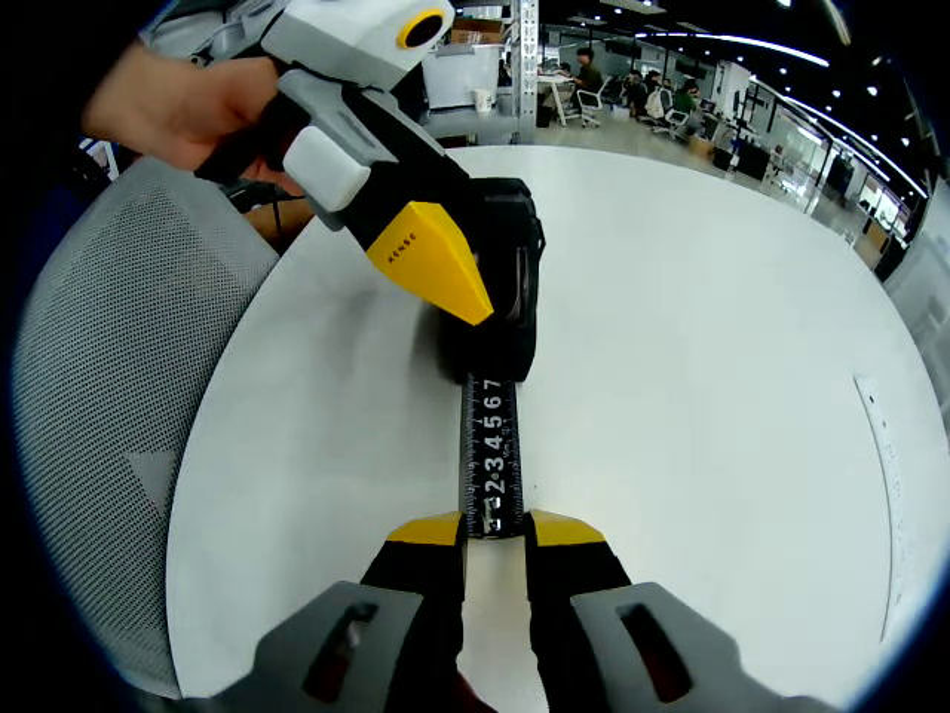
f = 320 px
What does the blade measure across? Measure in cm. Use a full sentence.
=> The estimated width of the blade is 2.2 cm.
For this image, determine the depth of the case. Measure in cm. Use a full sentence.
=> The depth of the case is 12.2 cm.
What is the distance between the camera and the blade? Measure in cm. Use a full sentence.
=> In camera coordinates, the blade has a depth of 12.6 cm.
